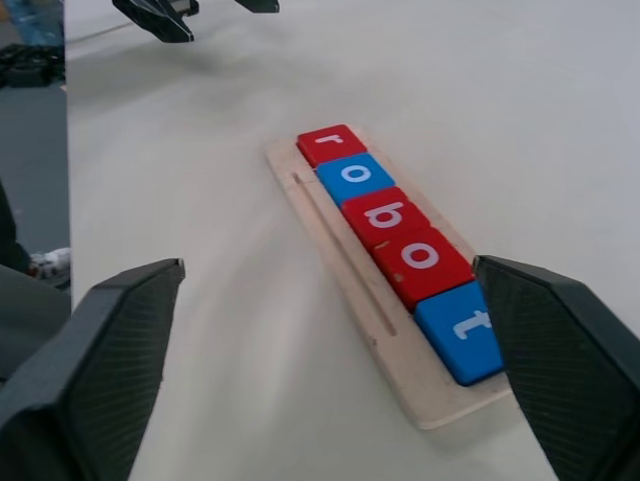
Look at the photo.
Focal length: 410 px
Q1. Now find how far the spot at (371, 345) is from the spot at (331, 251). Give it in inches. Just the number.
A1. 1.9

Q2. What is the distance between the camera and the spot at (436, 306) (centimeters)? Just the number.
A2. 15.4

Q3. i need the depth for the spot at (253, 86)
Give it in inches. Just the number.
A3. 11.8

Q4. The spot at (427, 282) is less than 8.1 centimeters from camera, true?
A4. No

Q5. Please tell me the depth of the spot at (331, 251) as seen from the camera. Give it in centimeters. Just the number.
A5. 18.7

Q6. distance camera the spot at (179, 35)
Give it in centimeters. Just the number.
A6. 25.4

